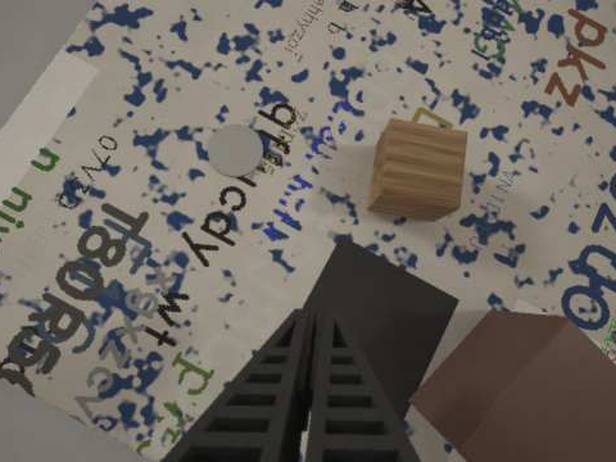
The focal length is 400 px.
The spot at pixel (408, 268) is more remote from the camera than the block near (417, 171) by 25 millimetres.
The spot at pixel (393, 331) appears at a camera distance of 172 millimetres.
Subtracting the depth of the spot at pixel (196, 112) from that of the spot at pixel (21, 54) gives 725 millimetres.
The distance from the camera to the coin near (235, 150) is 180 millimetres.
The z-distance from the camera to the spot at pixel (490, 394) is 122 millimetres.
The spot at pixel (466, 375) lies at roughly 144 millimetres from the camera.
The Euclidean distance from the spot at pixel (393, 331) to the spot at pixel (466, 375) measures 36 millimetres.
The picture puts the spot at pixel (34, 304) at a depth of 170 millimetres.
